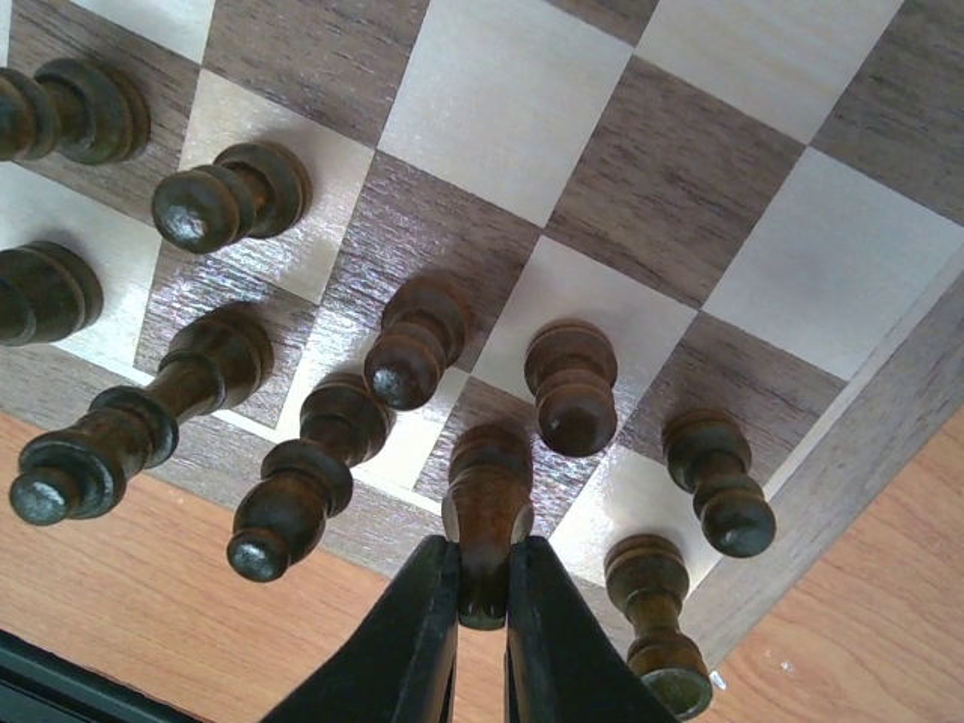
Taken left-right from the claw, the dark brown pawn @ (704, 445) is located 1.5 inches to the right.
Taken left-right from the claw, the dark turned chessman @ (79, 467) is located 2.0 inches to the left.
The fingertips would come level with the dark brown pawn @ (704, 445) after a forward move of 0.6 inches.
The estimated depth of the dark turned chessman @ (79, 467) from the camera is 2.8 inches.
As shown by the wrist cam, the gripper reaches the dark brown pawn @ (704, 445) in aim by moving up.
